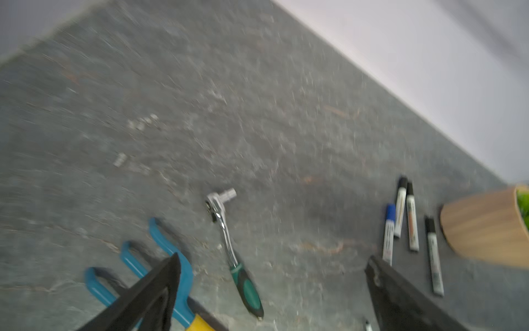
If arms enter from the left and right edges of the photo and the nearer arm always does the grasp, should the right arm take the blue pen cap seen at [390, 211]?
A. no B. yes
B. yes

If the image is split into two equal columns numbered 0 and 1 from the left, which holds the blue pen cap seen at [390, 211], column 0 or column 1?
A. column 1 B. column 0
A. column 1

